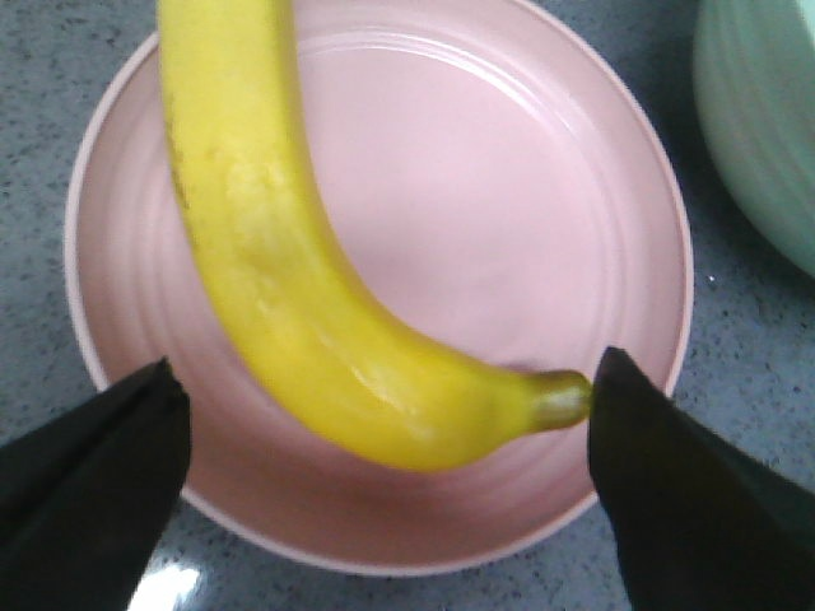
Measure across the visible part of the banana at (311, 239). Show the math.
Real size ≈ 13.9 cm
Opposite edges: (160, 47), (483, 456)
Size in pixels = √((483 - 160)² + (456 - 47)²) = 521 px
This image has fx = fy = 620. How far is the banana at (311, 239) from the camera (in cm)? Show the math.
Depth = focal length · real size / size in pixels = 620 · 13.9 / 521 = 16.5 cm
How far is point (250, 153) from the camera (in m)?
0.16
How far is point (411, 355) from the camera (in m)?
0.17
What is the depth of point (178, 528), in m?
0.18
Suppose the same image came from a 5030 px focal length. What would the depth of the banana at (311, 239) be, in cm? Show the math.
Depth = focal length · real size / size in pixels = 5030 · 13.9 / 521 = 134.2 cm
